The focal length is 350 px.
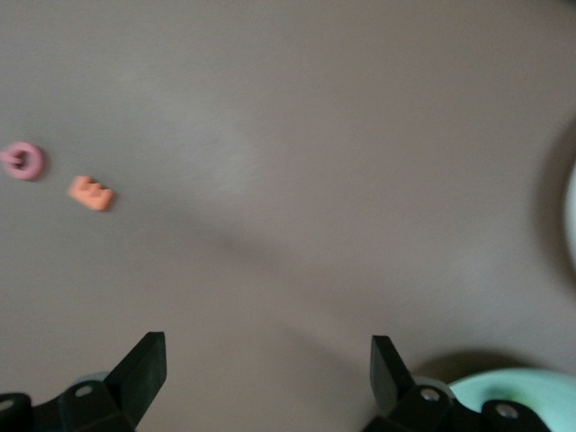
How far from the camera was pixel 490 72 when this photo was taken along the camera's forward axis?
29.4cm

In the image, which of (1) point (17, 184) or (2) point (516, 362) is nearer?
(2) point (516, 362)

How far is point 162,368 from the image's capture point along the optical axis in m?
0.148

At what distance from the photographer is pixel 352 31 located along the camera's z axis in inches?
11.80

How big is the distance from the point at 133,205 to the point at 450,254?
0.888 ft

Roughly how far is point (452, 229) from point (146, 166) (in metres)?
0.265

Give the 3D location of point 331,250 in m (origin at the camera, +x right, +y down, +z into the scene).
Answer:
(0.034, 0.026, 0.291)

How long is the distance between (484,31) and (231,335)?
336mm

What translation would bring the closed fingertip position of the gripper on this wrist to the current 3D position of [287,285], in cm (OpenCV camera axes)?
(0.8, -0.7, 12.7)

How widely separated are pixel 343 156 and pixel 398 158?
46 mm

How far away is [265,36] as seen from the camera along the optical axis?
30.2cm

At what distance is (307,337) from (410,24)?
0.280 m

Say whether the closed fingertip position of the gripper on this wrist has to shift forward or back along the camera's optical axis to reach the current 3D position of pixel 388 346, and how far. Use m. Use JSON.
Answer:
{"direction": "back", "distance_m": 0.026}

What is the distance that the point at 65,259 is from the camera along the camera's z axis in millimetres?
299

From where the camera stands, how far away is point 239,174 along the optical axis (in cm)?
29.7

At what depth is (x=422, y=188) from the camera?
29.1 cm

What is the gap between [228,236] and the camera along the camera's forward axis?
0.967 feet

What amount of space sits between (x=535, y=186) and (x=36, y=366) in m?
0.446

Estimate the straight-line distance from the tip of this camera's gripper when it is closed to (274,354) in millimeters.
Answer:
134

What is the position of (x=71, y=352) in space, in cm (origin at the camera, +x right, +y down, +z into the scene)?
(-18.7, 11.3, 29.4)

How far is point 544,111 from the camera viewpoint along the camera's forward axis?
290 mm

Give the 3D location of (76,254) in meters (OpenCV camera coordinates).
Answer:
(-0.184, 0.030, 0.298)

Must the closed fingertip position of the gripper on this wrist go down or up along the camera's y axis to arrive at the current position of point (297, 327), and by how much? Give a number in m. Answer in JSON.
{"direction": "down", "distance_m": 0.027}
